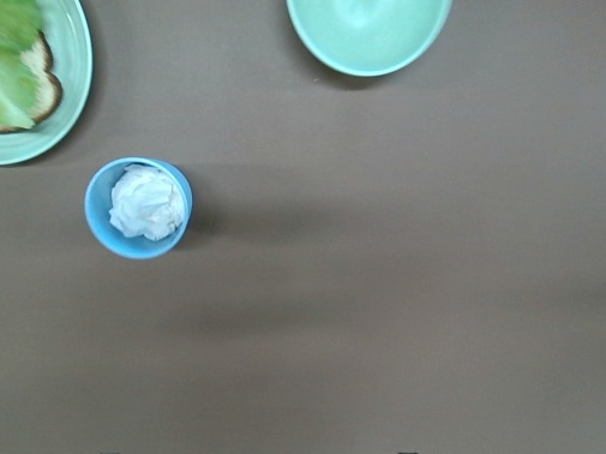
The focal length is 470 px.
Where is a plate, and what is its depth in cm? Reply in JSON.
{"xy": [363, 35], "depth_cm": 41.7}
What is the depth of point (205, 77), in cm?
43.0
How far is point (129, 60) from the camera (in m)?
0.421
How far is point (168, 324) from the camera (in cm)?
50.3
